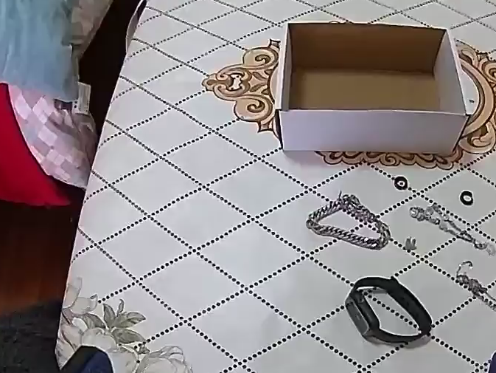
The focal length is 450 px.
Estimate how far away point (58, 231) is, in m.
0.90
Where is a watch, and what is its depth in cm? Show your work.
Pixel: (360, 309)
Endpoints: (364, 277), (406, 341)
Apparent size = √((406 - 364)² + (341 - 277)²) = 77 px
Real size ≈ 6.9 cm
Distance = focal length × real size / apparent size = 450 × 6.9 / 77 = 40.3 cm
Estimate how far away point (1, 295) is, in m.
0.84
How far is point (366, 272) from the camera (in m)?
0.41
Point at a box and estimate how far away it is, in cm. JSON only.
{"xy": [384, 89], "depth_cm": 48.8}
